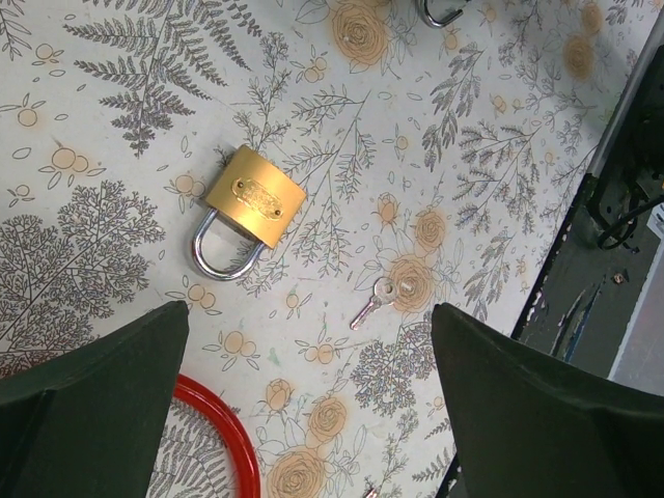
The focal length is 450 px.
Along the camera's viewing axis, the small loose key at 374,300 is 30 centimetres out.
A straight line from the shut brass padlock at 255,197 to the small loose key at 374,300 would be 11 centimetres long.
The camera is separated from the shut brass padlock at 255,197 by 25 centimetres.
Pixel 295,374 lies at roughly 28 centimetres from the camera.
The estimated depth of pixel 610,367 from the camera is 41 centimetres.
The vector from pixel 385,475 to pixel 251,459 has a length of 11 centimetres.
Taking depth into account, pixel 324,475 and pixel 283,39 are 28 centimetres apart.
